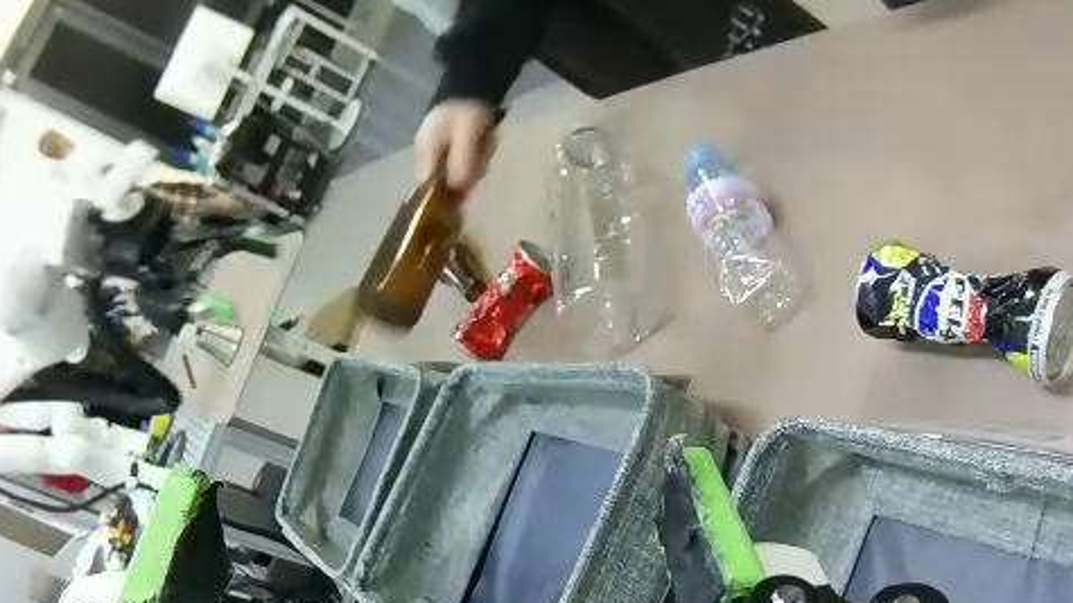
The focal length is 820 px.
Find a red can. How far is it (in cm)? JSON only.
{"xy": [504, 301], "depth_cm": 80.9}
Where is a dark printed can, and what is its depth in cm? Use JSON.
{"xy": [956, 306], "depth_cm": 35.3}
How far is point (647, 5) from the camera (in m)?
1.162
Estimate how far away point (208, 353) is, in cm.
262.5
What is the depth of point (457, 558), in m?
0.699
